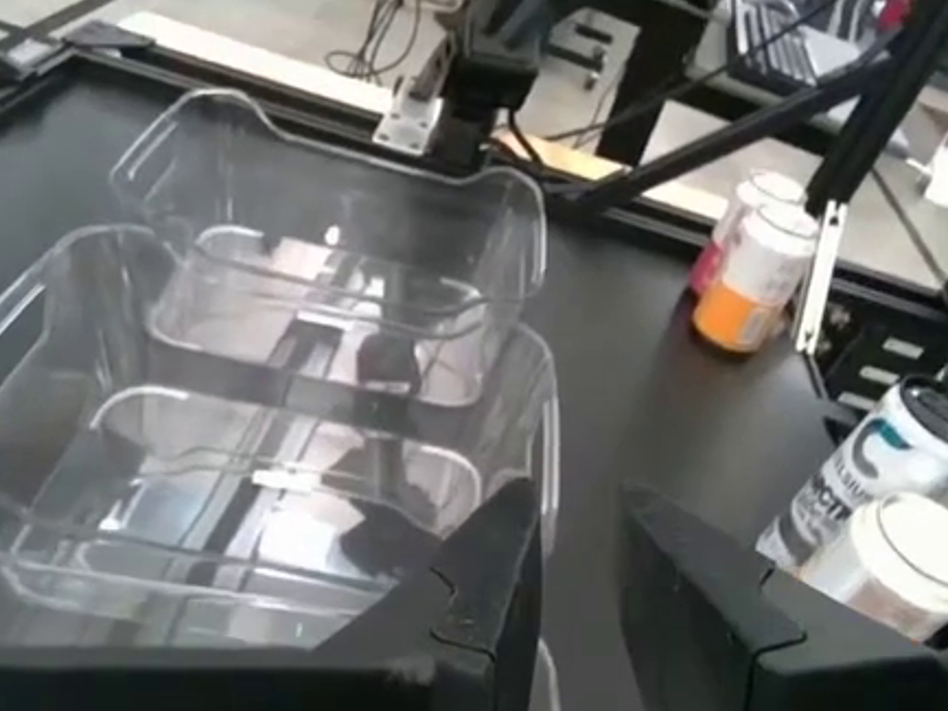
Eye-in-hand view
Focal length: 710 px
From the image, estimate how long the orange soda can located at (771, 239) really is. Give it in centimetres. Answer in JSON.

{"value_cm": 13.1}

Tell me the width of the orange soda can located at (771, 239) in the real world. Give it in centimetres. Answer in JSON.

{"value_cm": 6.2}

